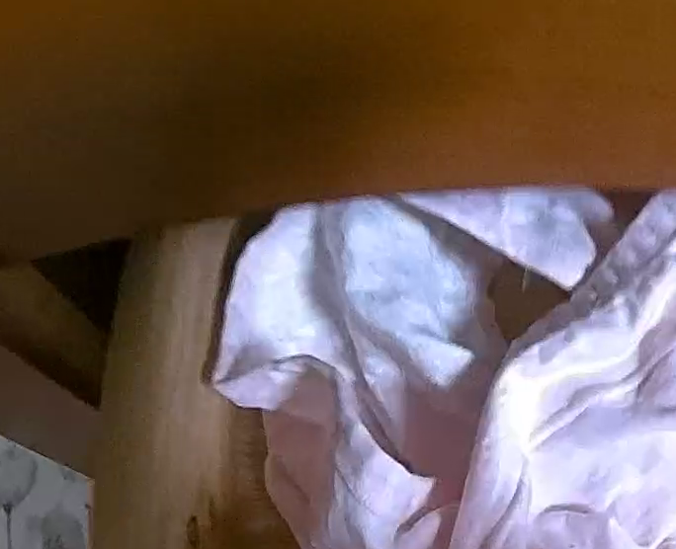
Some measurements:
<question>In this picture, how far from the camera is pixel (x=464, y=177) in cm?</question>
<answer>8.1</answer>
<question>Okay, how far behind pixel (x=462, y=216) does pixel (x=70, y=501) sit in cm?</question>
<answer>21.3</answer>
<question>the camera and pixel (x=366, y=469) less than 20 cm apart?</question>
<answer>yep</answer>
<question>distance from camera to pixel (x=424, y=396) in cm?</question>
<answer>13.9</answer>
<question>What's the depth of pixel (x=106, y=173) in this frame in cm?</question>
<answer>7.9</answer>
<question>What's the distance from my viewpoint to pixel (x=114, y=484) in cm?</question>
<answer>11.5</answer>
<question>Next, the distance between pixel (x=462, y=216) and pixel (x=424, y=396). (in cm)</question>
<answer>4.8</answer>
